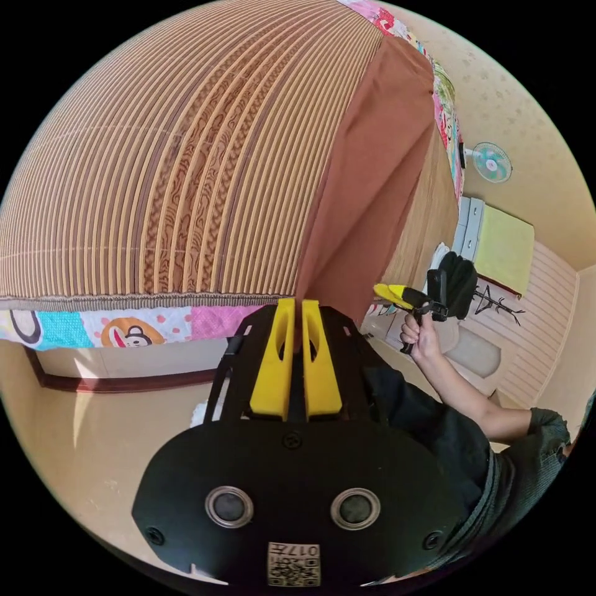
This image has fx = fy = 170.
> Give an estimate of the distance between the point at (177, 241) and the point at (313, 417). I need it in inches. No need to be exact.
6
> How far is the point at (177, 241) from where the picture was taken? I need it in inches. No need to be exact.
5
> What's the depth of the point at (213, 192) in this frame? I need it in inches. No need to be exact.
5
